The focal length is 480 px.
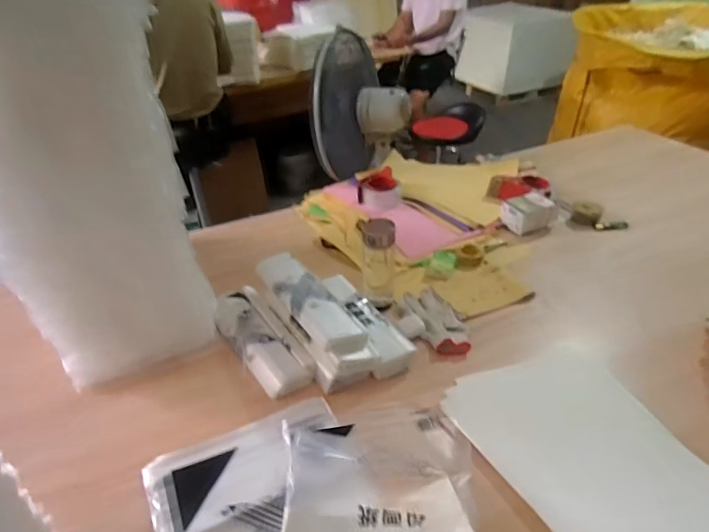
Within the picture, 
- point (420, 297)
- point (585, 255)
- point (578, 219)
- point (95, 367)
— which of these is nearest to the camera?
point (95, 367)

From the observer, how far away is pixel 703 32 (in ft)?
7.458

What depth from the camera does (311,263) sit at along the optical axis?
1.200 m

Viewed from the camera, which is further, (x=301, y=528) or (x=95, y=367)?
(x=95, y=367)

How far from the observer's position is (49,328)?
0.770 meters

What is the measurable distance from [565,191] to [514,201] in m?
0.339

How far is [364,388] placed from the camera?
2.728ft

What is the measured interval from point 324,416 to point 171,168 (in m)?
0.466

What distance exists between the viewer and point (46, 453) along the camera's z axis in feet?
3.070

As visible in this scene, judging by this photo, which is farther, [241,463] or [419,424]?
[419,424]

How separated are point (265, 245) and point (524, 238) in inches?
25.69

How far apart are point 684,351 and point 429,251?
54.9cm

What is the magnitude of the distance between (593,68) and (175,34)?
1.757 m

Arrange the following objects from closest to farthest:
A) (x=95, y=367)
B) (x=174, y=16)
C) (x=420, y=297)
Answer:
1. (x=95, y=367)
2. (x=420, y=297)
3. (x=174, y=16)

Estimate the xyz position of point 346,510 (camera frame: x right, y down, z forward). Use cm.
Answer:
(-1.0, 30.7, 56.1)

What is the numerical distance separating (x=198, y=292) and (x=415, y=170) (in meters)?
0.876

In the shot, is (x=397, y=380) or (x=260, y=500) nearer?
(x=260, y=500)

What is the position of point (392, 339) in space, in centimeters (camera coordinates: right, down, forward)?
(6.8, 14.3, 88.3)

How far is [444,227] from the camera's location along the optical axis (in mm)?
1248

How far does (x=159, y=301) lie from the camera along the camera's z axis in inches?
34.45

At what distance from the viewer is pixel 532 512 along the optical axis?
62.4 cm

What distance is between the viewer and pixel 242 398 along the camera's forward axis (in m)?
0.947

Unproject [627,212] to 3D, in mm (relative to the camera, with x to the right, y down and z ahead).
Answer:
(769, -139, 1425)
